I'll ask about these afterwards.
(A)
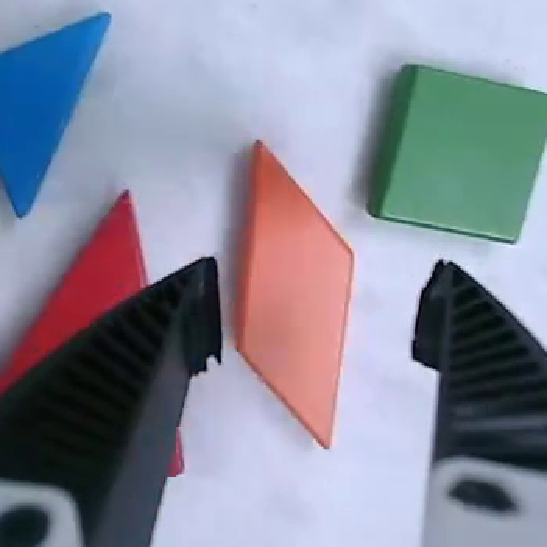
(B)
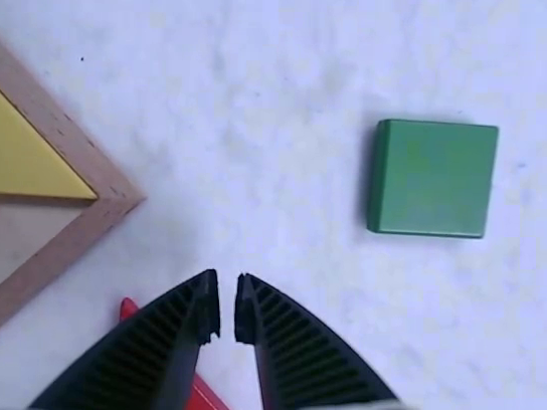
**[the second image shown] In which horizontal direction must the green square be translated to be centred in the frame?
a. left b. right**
a

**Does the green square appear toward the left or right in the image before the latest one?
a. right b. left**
a

